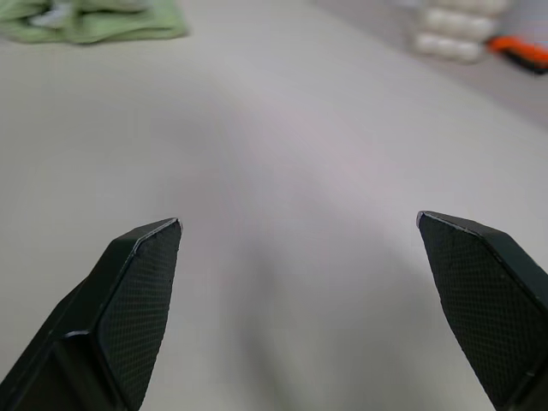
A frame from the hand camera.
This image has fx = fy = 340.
Query: What's the distance to the spot at pixel 497,359 from the camera position? Answer in a sentence.
Result: The spot at pixel 497,359 has a depth from the camera of 66 mm.
Query: Using depth, how far is the spot at pixel 116,308 from the spot at pixel 497,359? Answer in a sentence.
Result: The direct distance between the spot at pixel 116,308 and the spot at pixel 497,359 works out to 74 mm.
Query: Guess how far the spot at pixel 524,341 is from the lens. Answer in a sentence.
Result: In camera coordinates, the spot at pixel 524,341 has a depth of 60 mm.
